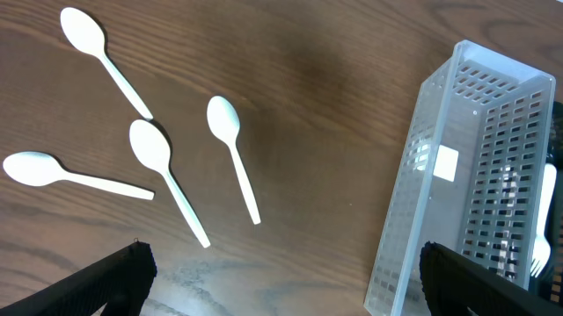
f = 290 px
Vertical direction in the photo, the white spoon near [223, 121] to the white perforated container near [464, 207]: down.
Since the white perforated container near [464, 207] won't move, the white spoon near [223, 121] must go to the right in the image to meet it.
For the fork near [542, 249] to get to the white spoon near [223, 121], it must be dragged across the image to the left.
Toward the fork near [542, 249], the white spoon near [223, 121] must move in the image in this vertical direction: down.
